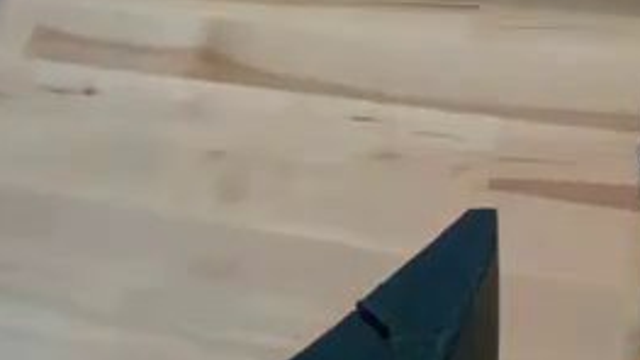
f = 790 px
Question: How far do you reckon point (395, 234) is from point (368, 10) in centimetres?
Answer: 14.9 cm

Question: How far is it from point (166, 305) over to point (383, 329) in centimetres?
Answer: 45.5 cm

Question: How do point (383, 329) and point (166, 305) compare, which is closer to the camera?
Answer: point (383, 329)

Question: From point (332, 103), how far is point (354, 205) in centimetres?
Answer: 6.9 cm

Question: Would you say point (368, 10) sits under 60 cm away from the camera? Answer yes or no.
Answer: yes

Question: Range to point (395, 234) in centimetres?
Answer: 46.5 cm

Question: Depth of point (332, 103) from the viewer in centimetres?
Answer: 50.5 cm

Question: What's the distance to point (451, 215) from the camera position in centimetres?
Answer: 45.4 cm

